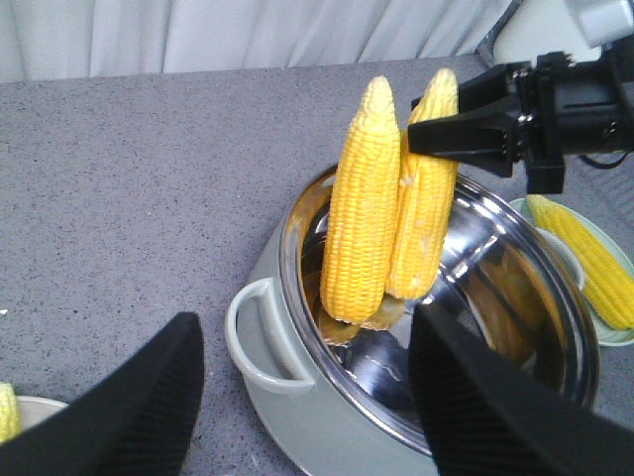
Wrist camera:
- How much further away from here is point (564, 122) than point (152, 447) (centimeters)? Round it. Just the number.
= 22
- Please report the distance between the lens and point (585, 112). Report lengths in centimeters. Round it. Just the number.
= 30
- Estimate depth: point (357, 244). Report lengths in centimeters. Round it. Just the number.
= 34
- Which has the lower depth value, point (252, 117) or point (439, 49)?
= point (252, 117)
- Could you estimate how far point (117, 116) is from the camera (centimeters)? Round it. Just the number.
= 53
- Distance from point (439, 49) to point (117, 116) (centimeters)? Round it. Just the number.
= 55
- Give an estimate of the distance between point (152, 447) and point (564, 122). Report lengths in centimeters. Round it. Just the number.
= 30
